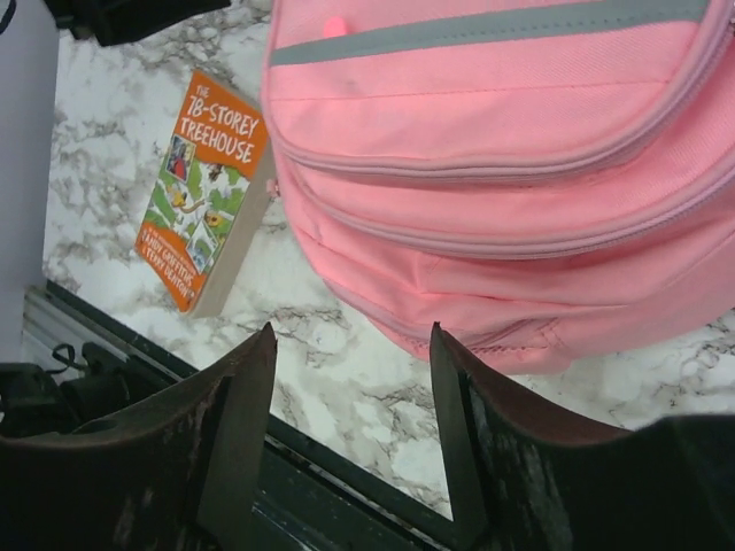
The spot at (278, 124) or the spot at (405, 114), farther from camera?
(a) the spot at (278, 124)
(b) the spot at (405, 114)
a
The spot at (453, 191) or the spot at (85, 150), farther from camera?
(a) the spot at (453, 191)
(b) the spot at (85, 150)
b
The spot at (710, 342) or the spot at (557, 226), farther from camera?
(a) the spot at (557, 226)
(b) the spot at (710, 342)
b
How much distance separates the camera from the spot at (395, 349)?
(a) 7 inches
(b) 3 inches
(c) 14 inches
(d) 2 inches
c
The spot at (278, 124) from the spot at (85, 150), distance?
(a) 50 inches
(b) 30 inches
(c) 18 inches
c
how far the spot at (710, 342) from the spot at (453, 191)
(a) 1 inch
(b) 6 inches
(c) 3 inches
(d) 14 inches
b
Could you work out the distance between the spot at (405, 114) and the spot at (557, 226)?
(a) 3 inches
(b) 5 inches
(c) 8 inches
a
